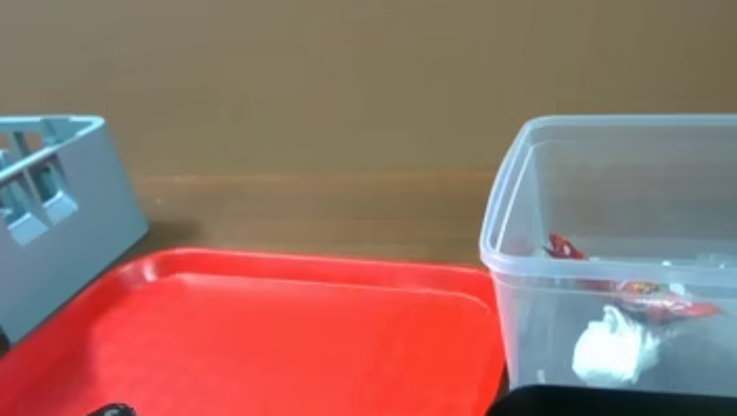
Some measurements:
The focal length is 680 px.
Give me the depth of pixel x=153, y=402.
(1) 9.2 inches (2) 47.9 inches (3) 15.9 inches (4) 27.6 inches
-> (3)
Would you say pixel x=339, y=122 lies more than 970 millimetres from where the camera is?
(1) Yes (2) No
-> (2)
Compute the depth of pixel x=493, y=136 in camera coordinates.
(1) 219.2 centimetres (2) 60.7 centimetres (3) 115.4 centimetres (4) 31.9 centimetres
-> (2)
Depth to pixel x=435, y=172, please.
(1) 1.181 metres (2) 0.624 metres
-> (2)
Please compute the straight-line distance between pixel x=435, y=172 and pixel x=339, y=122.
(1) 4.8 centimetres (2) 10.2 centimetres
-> (2)
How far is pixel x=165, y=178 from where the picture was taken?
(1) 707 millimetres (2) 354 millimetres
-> (1)
